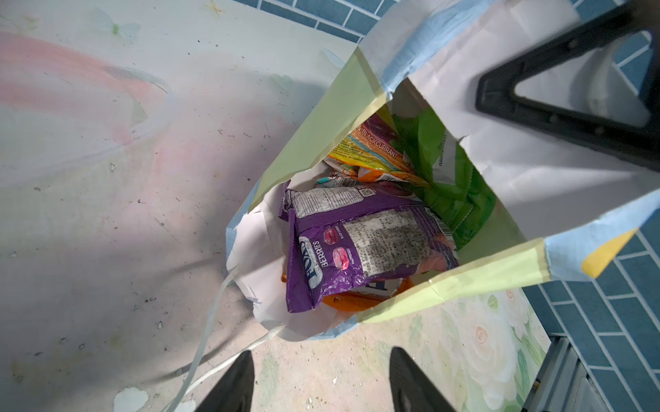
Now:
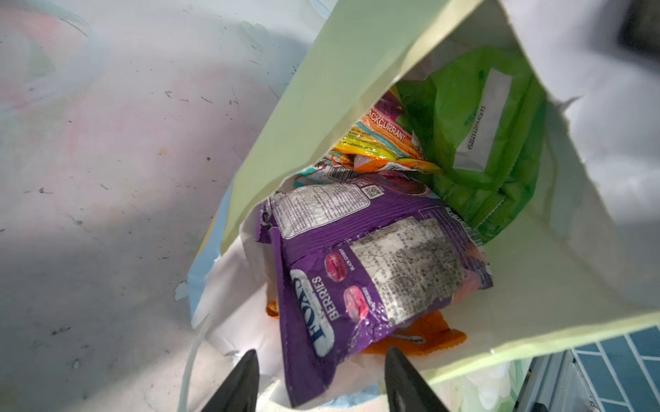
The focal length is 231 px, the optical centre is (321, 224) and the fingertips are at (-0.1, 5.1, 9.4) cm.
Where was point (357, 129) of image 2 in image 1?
[359, 148]
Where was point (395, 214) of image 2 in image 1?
[381, 207]
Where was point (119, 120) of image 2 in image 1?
[187, 152]
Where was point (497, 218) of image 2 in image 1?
[470, 224]
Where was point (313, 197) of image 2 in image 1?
[322, 193]
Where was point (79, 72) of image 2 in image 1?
[162, 118]
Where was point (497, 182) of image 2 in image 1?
[464, 192]
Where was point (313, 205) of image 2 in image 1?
[321, 198]
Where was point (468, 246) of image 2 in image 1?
[437, 234]
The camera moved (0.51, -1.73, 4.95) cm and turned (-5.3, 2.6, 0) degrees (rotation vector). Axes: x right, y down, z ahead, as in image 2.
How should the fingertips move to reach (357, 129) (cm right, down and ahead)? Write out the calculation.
Same point in image 1: (359, 148)
Lens distortion: small
Without the rotation = (359, 148) rotated by (5.3, -2.6, 0) degrees = (349, 124)
Parallax in x = 349 - 357 = -8 px, too small to triangulate
Depth ≈ 16.0 cm
Right of the camera ≈ 2.5 cm
Down from the camera ≈ -6.1 cm
From the fingertips = (right, down, depth) - fingertips = (2.5, -6.1, 16.0) - (-0.1, 5.1, 9.4) = (2.6, -11.2, 6.6) cm
Between the fingers? no
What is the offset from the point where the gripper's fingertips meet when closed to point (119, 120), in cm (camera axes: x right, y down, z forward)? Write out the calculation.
Same point in image 1: (187, 152)
Lens distortion: small
Without the rotation = (187, 152) rotated by (5.3, -2.6, 0) degrees = (168, 125)
Parallax in x = 168 - 119 = 49 px
Pixels from centre = 168 - 321 = -153 px
Depth = (focal length * move right - pixels from centre * move ahead) / parallax = (231 * 0.51 - (-153) * 4.95) / 49 = (117.81 - (-757.35)) / 49 = 875.16 / 49 = 17.9 cm
Right of the camera ≈ -15.6 cm
Down from the camera ≈ -7.6 cm
From the fingertips = (right, down, depth) - fingertips = (-15.6, -7.6, 17.9) - (-0.1, 5.1, 9.4) = (-15.5, -12.7, 8.5) cm
Between the fingers? no
